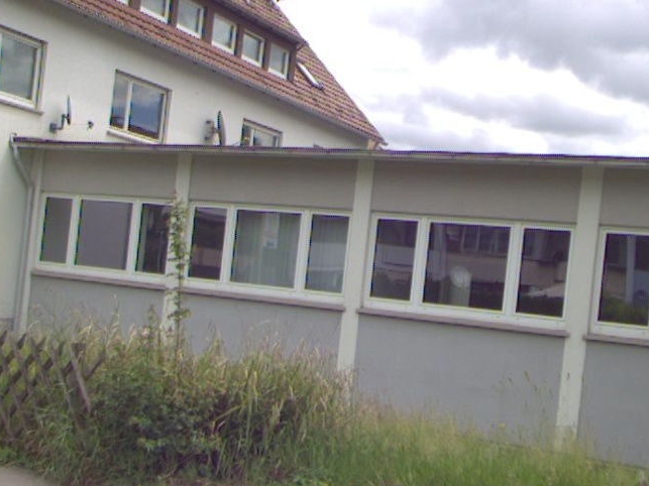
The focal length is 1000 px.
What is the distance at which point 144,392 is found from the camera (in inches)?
262

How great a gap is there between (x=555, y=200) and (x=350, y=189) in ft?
11.2

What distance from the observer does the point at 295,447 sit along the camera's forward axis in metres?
6.78

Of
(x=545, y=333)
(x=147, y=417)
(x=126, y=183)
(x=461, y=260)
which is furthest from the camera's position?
(x=461, y=260)

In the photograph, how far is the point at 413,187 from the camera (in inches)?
618

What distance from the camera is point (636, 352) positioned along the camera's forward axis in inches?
541

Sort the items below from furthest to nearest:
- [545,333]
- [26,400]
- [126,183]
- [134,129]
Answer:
[134,129]
[126,183]
[545,333]
[26,400]

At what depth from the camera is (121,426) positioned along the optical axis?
21.8ft

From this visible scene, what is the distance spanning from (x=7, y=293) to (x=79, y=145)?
10.9ft

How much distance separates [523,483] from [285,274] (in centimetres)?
1053

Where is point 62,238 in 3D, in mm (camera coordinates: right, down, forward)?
(-5413, -86, 20613)

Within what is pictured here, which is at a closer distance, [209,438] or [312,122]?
[209,438]

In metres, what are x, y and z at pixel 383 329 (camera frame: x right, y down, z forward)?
(0.94, 1.31, 15.70)

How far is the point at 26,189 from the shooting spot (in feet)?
64.8

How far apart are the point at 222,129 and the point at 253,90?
7.85ft

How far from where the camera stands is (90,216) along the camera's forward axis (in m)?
21.3

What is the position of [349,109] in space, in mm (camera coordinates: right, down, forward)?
(819, -4032, 31664)

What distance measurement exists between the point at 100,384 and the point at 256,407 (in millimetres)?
1087

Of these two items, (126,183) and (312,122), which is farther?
(312,122)

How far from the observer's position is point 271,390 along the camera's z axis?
7165 mm

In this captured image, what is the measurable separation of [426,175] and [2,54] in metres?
11.7

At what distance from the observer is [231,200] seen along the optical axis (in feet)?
57.1

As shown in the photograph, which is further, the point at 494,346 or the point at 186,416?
the point at 494,346
